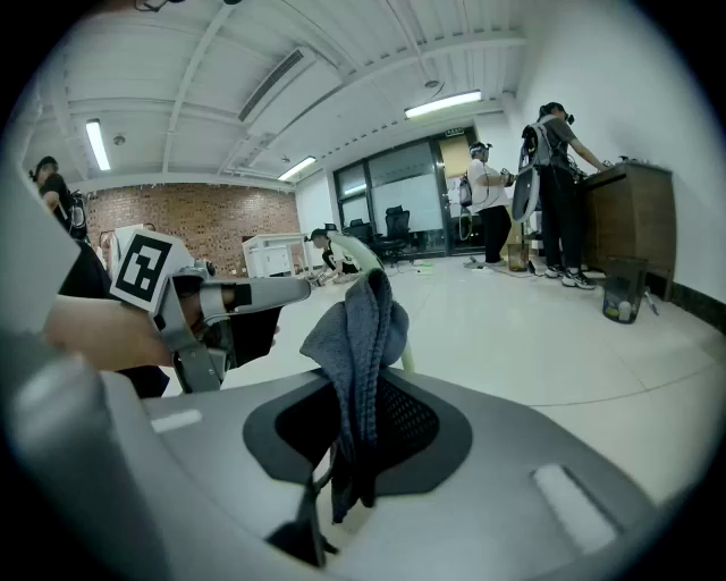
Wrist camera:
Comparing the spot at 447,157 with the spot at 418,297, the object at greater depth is the spot at 447,157.
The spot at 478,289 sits 1.1m from the camera.
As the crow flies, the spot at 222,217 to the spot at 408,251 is 4.2m.
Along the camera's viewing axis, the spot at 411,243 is 3.7m out.
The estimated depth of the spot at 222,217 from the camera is 3.0m.
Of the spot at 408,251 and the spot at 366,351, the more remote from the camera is the spot at 408,251.
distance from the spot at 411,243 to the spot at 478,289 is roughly 2.8m
